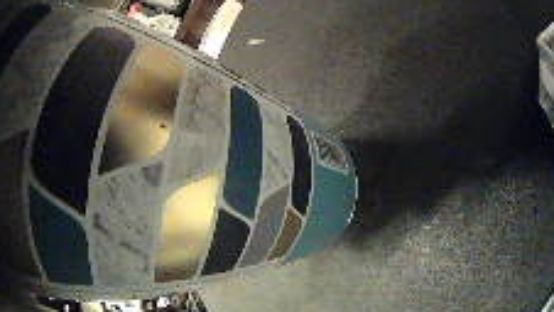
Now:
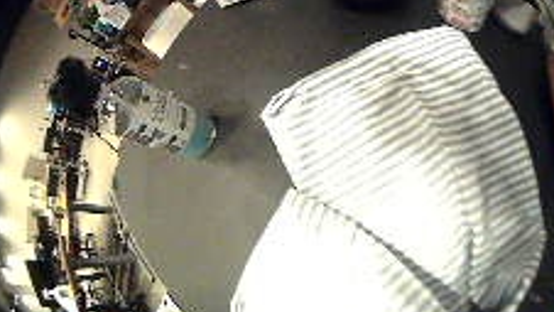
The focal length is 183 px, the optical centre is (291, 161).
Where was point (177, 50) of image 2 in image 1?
[241, 29]
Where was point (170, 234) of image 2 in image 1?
out of view
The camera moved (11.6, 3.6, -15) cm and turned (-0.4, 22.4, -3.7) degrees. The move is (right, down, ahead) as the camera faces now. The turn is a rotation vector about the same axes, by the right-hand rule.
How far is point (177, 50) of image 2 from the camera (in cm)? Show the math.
In image 1: (241, 29)
Lens distortion: too large to triangulate
Depth ≈ 37.4 cm
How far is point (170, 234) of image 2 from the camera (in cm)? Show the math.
In image 1: out of view, so can't triangulate
Depth ≈ 26.8 cm
